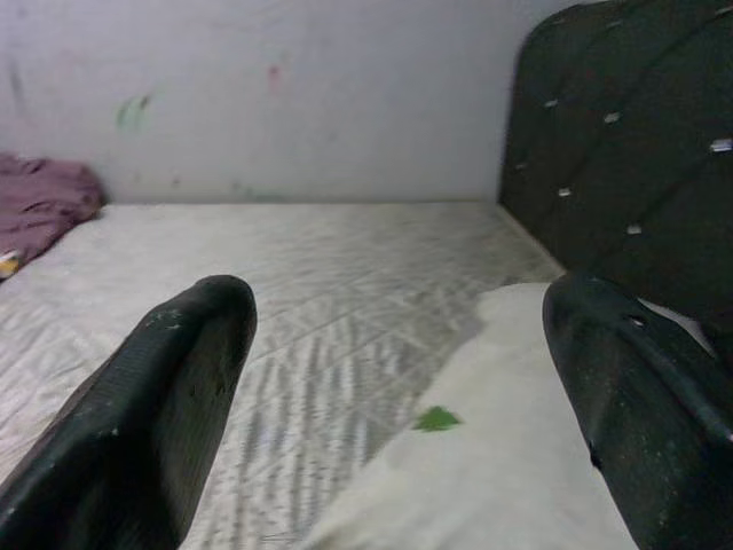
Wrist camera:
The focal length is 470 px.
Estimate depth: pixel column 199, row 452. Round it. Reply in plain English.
Measured from the camera, pixel column 199, row 452 is 8 cm away.
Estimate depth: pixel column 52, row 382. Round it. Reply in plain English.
Measured from the camera, pixel column 52, row 382 is 70 cm away.
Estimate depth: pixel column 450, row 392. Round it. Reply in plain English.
Measured from the camera, pixel column 450, row 392 is 50 cm away.
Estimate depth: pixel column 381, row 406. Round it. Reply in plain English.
Measured from the camera, pixel column 381, row 406 is 67 cm away.
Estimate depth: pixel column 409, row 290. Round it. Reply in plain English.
Measured from the camera, pixel column 409, row 290 is 96 cm away.
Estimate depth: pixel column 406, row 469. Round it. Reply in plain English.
Measured from the camera, pixel column 406, row 469 is 42 cm away.
